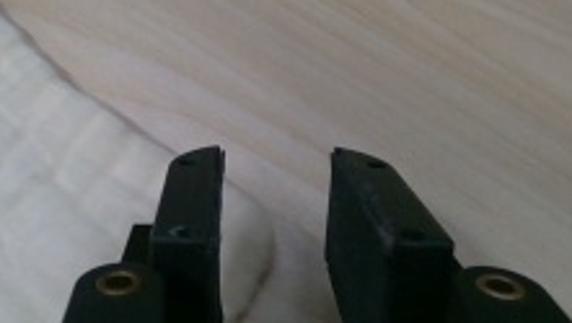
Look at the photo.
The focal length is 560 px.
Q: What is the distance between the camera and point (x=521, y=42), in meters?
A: 0.158 m
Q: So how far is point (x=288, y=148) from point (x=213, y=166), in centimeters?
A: 4.9 cm
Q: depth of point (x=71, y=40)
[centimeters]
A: 14.9 cm
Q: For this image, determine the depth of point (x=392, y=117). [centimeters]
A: 14.5 cm
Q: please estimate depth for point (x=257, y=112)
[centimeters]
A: 14.3 cm
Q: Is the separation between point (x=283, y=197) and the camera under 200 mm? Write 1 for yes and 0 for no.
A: 1
